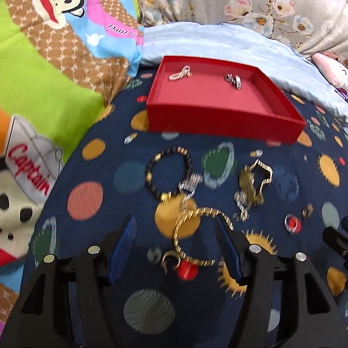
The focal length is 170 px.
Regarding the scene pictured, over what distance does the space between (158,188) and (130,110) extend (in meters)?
0.163

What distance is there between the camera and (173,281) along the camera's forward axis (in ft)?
0.423

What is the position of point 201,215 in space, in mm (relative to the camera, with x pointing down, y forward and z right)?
(43, 166, 28)

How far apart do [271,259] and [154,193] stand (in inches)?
5.36

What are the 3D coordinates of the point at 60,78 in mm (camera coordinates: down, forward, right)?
(-157, 189, -188)

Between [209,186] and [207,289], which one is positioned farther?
[209,186]

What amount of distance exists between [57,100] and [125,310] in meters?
0.270

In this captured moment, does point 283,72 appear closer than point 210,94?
No

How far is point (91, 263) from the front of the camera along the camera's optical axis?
0.203ft

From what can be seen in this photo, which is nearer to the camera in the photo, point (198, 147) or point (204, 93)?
point (198, 147)

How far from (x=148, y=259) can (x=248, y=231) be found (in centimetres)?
10.7

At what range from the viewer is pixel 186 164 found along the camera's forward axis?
0.199 m

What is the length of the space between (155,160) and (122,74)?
238mm

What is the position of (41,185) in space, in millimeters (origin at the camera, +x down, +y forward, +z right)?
(15, 171, -181)

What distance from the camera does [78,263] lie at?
0.198 feet

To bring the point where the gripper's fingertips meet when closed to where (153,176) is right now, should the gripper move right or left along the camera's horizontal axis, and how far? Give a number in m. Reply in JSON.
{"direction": "left", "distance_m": 0.024}

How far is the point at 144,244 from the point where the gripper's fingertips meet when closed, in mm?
47

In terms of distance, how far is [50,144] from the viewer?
17.0 centimetres

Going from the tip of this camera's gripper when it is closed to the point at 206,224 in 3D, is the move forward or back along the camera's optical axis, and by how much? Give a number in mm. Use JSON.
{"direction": "forward", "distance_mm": 30}

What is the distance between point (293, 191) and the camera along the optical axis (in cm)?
18.2

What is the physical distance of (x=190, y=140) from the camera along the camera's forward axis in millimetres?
223

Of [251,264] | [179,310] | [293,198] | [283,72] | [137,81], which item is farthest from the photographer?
[283,72]

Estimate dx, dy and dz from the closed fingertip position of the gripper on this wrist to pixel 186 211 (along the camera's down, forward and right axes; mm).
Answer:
(5, 37, 13)

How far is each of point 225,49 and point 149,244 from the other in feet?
2.018

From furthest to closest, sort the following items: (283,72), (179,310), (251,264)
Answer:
(283,72)
(179,310)
(251,264)

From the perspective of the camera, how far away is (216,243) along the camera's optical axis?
0.493 ft

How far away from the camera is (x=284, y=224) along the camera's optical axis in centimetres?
15.9
